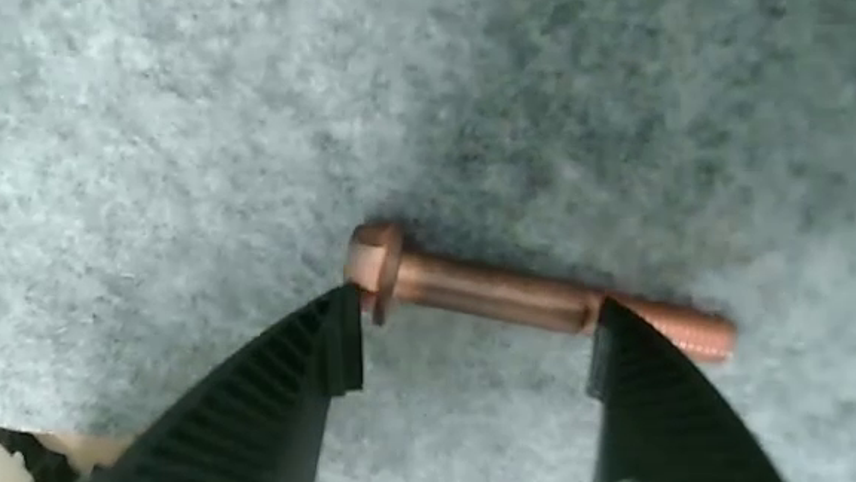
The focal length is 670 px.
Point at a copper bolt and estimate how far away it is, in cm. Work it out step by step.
Location: (391, 274)
Opposite edges: (345, 269), (698, 309)
Apparent size = √((698 - 345)² + (309 - 269)²) = 355 px
Real size ≈ 6.5 cm
Depth = focal length · real size / apparent size = 670 · 6.5 / 355 = 12.3 cm
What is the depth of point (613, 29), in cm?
9.6
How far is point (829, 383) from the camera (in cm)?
12.8
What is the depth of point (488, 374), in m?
0.148
